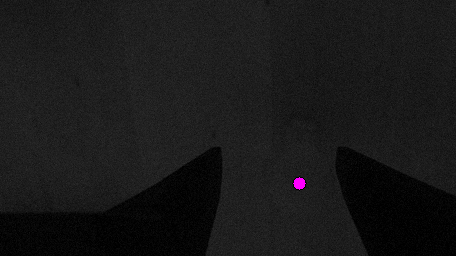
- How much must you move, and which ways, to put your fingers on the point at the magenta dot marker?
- 0.5cm to the right, 0.1cm down and 1.7cm back
